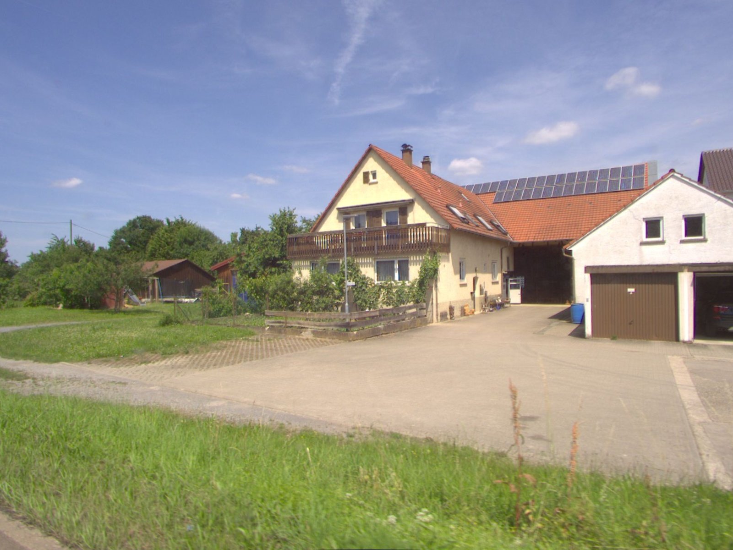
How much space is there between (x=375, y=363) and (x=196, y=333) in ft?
25.4

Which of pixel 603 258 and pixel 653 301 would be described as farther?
pixel 603 258

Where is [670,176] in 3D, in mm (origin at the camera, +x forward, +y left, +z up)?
(19746, -13313, 4124)

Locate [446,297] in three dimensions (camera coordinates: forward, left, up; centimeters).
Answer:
(2292, -409, -110)

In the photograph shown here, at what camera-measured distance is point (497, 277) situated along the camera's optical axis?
3135 cm

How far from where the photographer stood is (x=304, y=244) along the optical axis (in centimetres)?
2533

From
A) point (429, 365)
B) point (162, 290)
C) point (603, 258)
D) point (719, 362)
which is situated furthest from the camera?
point (162, 290)

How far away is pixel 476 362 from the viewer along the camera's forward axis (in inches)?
450

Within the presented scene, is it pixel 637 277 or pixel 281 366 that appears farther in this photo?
pixel 637 277

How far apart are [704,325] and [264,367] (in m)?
17.5

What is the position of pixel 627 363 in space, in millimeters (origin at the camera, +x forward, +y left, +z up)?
(11520, -6706, -2196)

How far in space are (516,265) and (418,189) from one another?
14547mm

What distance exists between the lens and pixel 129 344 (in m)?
13.7

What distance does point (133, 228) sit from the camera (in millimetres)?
72651

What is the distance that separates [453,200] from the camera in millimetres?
29296

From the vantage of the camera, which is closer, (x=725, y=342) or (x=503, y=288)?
(x=725, y=342)

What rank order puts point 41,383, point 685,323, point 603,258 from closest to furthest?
point 41,383 → point 685,323 → point 603,258

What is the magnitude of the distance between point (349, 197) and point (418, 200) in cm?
446

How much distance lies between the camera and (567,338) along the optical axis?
1688 cm

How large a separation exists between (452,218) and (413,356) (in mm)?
13082

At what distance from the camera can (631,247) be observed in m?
20.5

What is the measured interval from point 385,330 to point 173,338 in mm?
7618

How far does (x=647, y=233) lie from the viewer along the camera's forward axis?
20.3m
